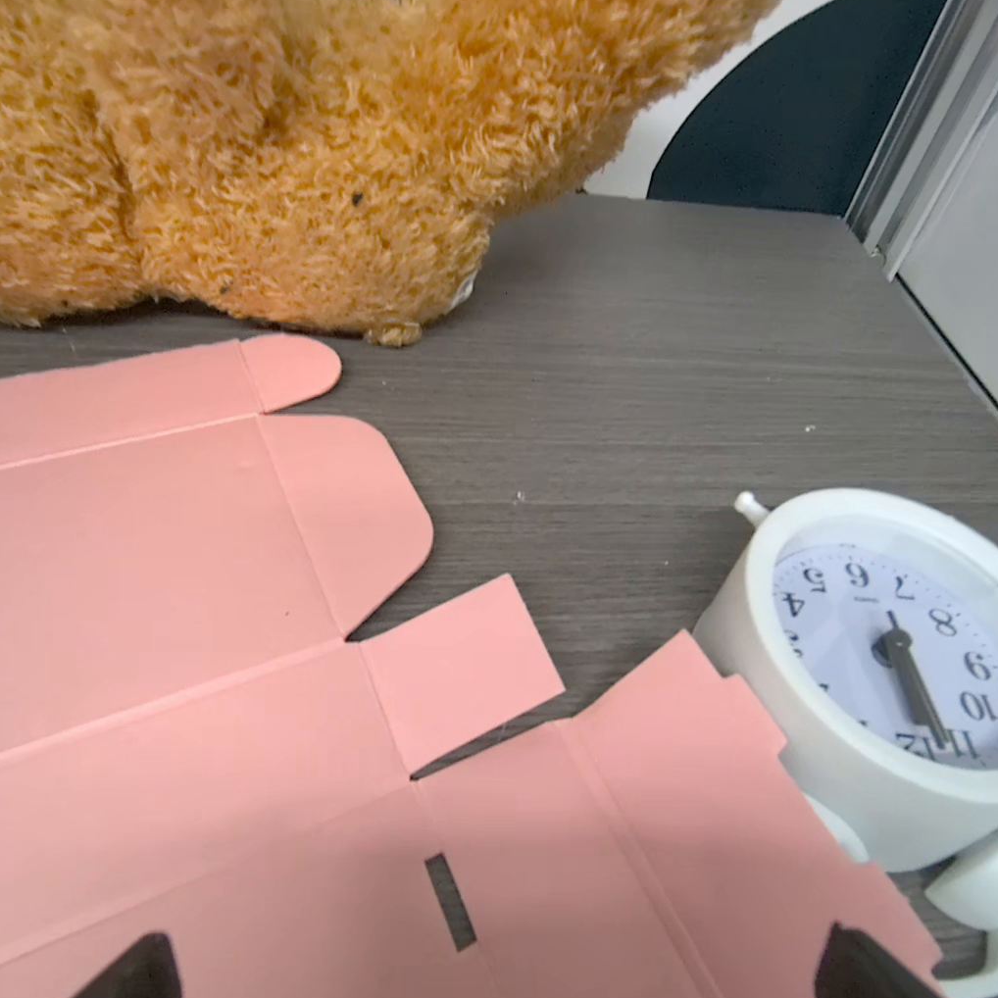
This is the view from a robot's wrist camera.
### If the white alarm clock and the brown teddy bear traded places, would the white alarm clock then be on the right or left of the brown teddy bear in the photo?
left

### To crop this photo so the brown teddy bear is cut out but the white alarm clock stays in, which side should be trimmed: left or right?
left

